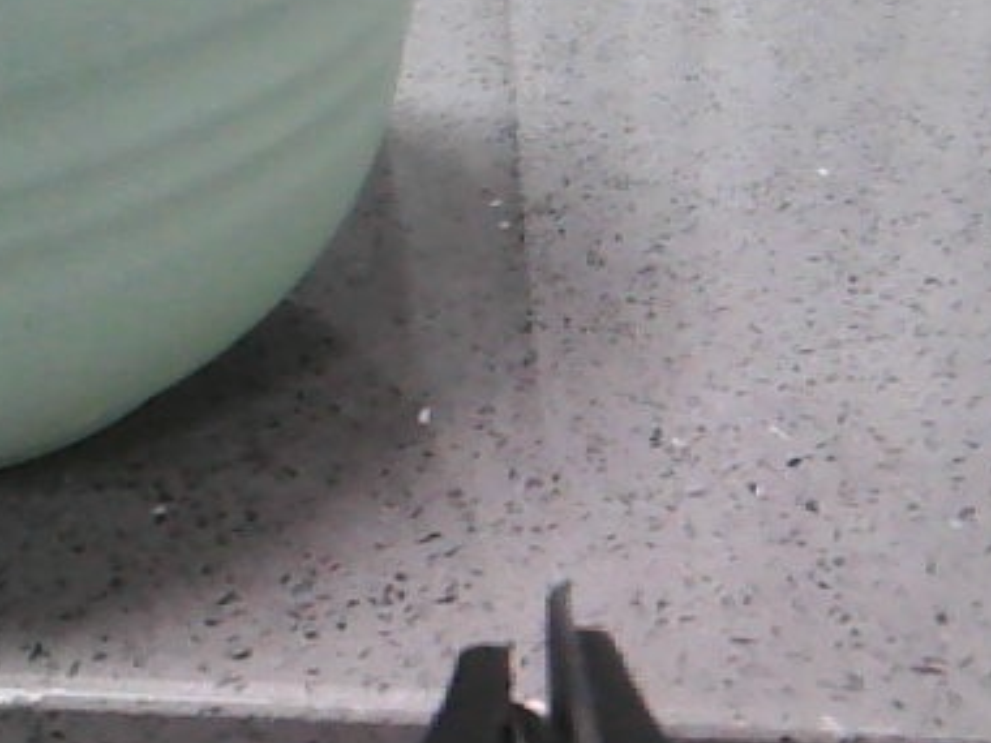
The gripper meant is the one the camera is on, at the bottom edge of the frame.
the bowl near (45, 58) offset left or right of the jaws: 56 mm to the left.
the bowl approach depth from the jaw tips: 49 mm.
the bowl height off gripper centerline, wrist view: 55 mm up.
